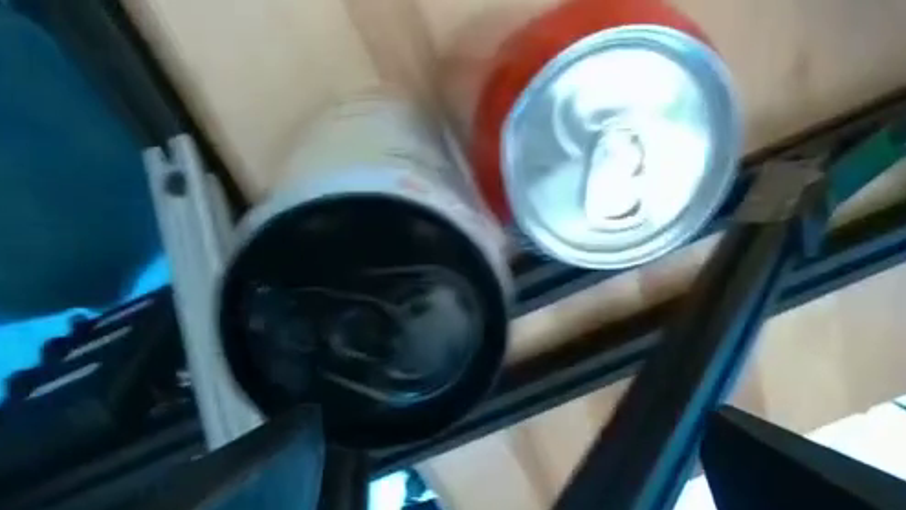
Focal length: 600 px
Gripper needs to face the red can. What's the shift across and up/down? No need to be exact. -> 2 centimeters right, then 5 centimeters up
Along the line the hand is pointing, how far ahead of the fingertips does the red can lie? No need to be exact. -> 4 centimeters
